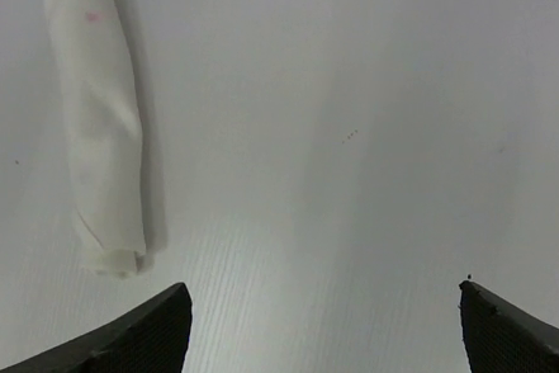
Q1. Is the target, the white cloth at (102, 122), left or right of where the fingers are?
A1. Left.

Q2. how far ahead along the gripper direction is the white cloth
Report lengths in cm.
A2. 21.8 cm.

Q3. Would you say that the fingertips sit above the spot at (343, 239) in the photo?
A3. No.

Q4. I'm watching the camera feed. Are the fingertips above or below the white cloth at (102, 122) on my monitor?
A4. Below.

